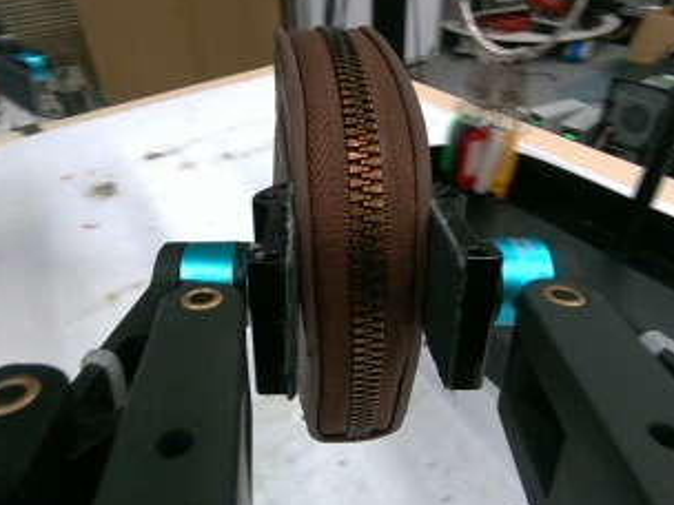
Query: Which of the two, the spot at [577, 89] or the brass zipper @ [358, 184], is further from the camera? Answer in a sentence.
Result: Of the spot at [577, 89] and the brass zipper @ [358, 184], the one farther from the camera is the spot at [577, 89].
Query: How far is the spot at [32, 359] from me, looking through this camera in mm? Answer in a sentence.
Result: The scene depth at the spot at [32, 359] is 258 mm.
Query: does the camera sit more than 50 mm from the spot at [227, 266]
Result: yes
